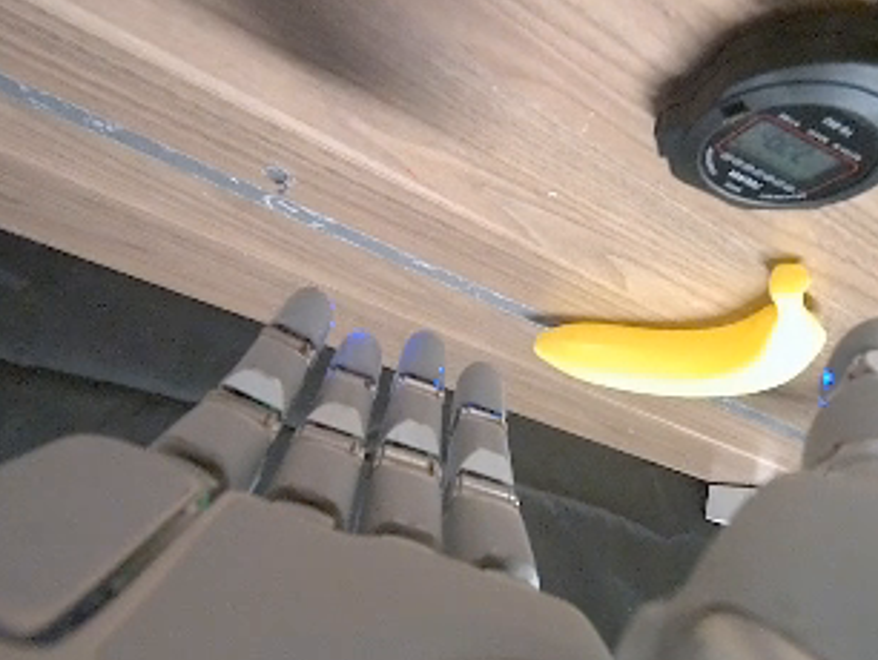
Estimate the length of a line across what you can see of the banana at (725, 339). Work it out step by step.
True size ≈ 12.9 cm
Opposite edges: (582, 380), (814, 315)
Apparent size = sqrt((814 - 582)^2 + (380 - 315)^2) = 241 px
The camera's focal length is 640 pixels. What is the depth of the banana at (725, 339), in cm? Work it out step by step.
Depth = focal length * true size / apparent size = 640 * 12.9 / 241 = 34.3 cm
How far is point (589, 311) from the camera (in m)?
0.371
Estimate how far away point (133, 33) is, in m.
0.221
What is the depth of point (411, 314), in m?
0.450
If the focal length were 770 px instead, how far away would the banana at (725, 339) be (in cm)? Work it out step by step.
Depth = focal length * true size / apparent size = 770 * 12.9 / 241 = 41.2 cm
